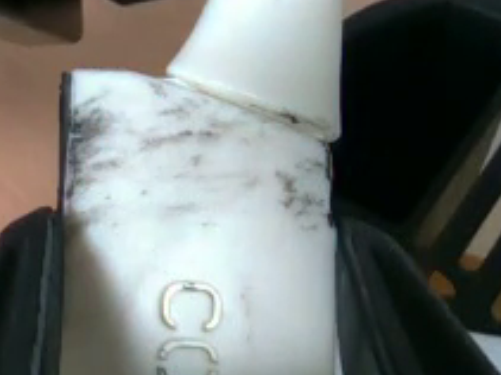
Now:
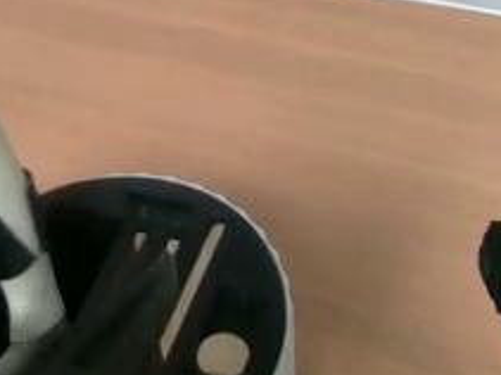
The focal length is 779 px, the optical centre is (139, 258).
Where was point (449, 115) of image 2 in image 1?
out of view
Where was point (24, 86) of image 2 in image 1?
out of view
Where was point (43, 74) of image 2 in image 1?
out of view
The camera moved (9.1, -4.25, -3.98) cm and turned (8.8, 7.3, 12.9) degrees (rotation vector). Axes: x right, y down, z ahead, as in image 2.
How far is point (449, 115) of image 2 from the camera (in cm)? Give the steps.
Same point in image 1: out of view, so can't triangulate
Depth by eye ≈ 62.3 cm
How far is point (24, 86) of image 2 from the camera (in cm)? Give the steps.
Same point in image 1: out of view, so can't triangulate
Depth by eye ≈ 74.3 cm
